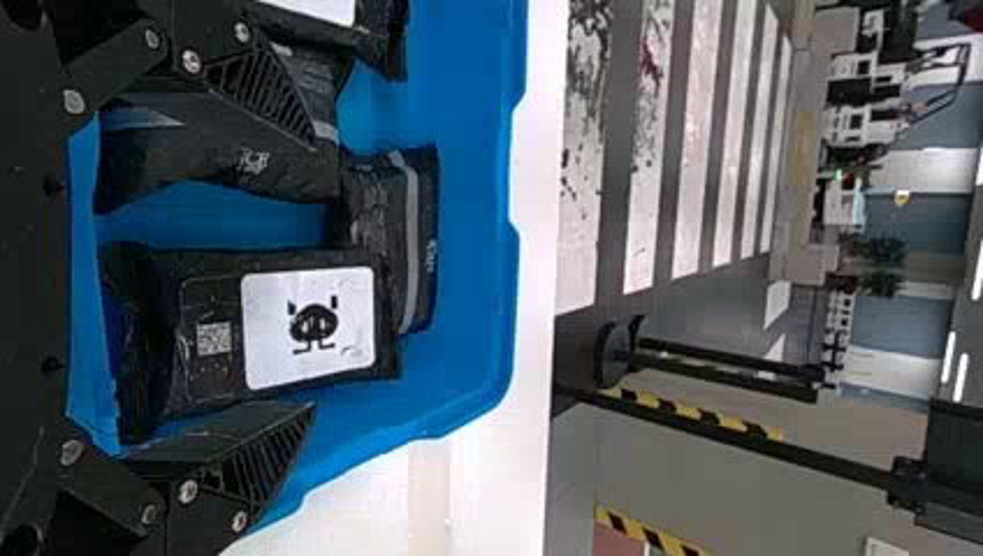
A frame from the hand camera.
(1) How wide does the hand have to open to take the white label at 309,306 in centimeters? Number only.
Solution: 6.4
(2) Which object lies further away from the lens, the blue bin at 448,110 or the black packet at 253,325?
Solution: blue bin
(3) distance camera the white label at 309,306
I need it in centimeters. Number only.
Solution: 25.0
